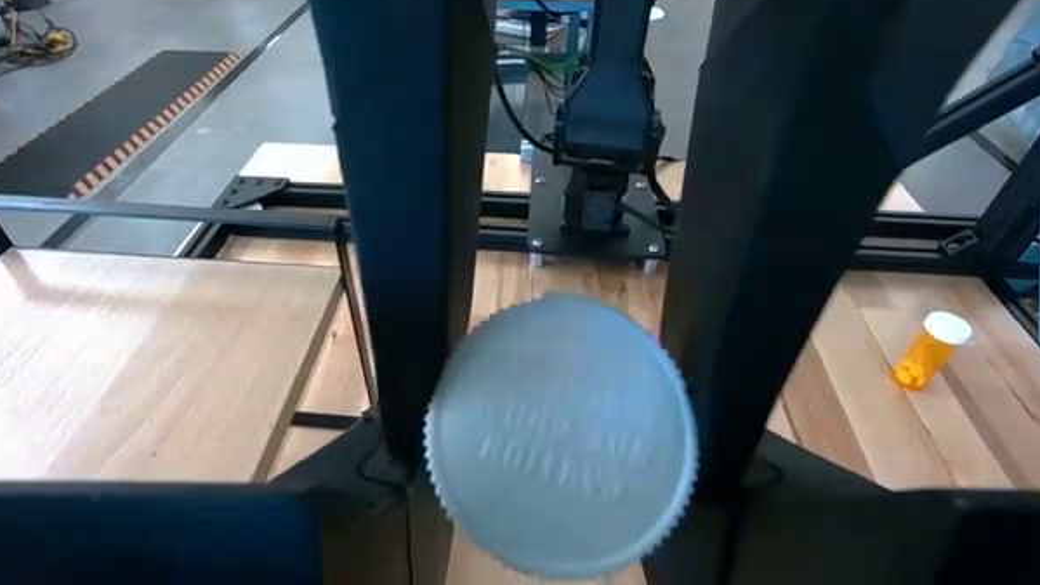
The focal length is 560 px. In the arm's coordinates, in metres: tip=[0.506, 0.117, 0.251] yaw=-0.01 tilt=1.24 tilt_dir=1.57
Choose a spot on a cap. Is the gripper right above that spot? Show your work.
Cap: at (559, 438)
Going straight down, the gripper lands: below the image
Gap right in the image ~ -0.002 m
Gap up in the image ~ -0.038 m (measured in the arm's xy plane; from this camera angle, the point appears above the landing spot)
Image right, in the arm's axes = (cos(yaw), sin(yaw)) = (cos(-0.01), sin(-0.01)) = (1.000, -0.010)
Image up, in the arm's axes = (-sin(yaw), cos(yaw)) = (0.010, 1.000)
Move = gap right * image right + gap up * image up = -0.002 * (1.000, -0.010) + (-0.038) * (0.010, 1.000) = (-0.002, -0.038) m
New position = tip + move = (0.506, 0.117) + (-0.002, -0.038) = (0.504, 0.079) m
Distance to move = sqrt((-0.002)**2 + (-0.038)**2) = 0.038 m
Lined up (within 0.02 m)? 0.038 >= 0.02, so no
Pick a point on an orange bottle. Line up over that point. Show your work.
Orange bottle: at (928, 351)
Going straight down, the gripper lands: below the image
Gap right in the image ~ 0.298 m
Gap up in the image ~ 0.207 m
Image right, in the arm's axes = (cos(yaw), sin(yaw)) = (cos(-0.01), sin(-0.01)) = (1.000, -0.010)
Image up, in the arm's axes = (-sin(yaw), cos(yaw)) = (0.010, 1.000)
Move = gap right * image right + gap up * image up = 0.298 * (1.000, -0.010) + 0.207 * (0.010, 1.000) = (0.300, 0.204) m
New position = tip + move = (0.506, 0.117) + (0.300, 0.204) = (0.806, 0.321) m
Distance to move = sqrt(0.300**2 + 0.204**2) = 0.363 m
Lined up before the move (within 0.02 m)? 0.363 >= 0.02, so no
